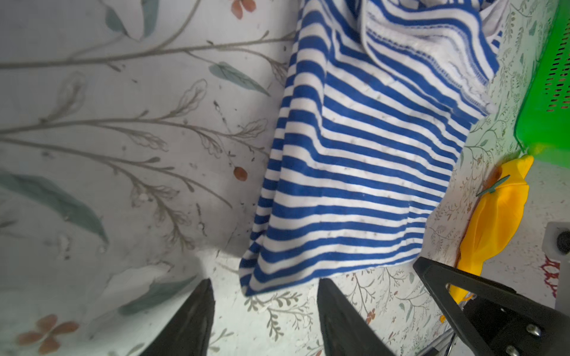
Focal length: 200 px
- How far is the striped cloth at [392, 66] beyond where the jaws currently end, along the gripper axis? I need it in cm. Round it. Answer in a sentence.
- The along-axis distance from the fingertips to the striped cloth works out to 5cm.
- From the jaws, how far left or right is the striped cloth? I need it in cm. Round it. Answer in a sentence.
- The side offset from the fingertips to the striped cloth works out to 6cm right.
